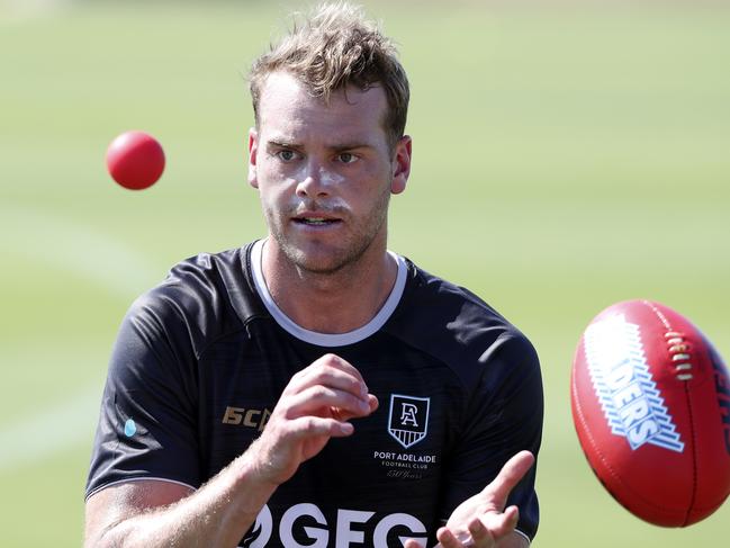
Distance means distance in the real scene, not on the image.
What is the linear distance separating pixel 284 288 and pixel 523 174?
23.6 m

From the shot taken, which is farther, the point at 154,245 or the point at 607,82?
the point at 607,82

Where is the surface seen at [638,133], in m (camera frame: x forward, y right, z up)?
(38.59, 3.13, 1.61)

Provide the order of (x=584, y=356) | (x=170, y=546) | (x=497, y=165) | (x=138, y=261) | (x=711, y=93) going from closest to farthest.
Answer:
(x=170, y=546)
(x=584, y=356)
(x=138, y=261)
(x=497, y=165)
(x=711, y=93)

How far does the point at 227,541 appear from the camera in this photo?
28.5ft

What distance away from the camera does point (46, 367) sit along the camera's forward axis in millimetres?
21281

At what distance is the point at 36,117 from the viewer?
39.4 metres

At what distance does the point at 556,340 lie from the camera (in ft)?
72.7

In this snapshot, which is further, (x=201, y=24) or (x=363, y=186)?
(x=201, y=24)

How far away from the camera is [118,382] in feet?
32.0

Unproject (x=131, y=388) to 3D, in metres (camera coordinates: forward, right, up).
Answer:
(9.67, -0.67, -0.33)

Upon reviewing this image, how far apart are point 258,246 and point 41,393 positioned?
33.2 feet

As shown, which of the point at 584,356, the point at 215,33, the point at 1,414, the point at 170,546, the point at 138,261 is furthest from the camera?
the point at 215,33

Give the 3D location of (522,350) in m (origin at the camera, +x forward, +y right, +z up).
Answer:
(10.05, 0.47, -0.23)

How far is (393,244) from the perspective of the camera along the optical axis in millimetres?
26484

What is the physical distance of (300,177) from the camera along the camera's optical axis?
9367 millimetres

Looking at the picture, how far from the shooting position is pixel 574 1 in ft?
248

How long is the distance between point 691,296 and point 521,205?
19.9 ft

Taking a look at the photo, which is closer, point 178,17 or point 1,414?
point 1,414

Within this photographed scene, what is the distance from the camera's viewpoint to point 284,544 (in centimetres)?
966

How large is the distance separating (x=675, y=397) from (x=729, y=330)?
1279 cm

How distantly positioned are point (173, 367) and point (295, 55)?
961 mm

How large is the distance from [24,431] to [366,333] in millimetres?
9300
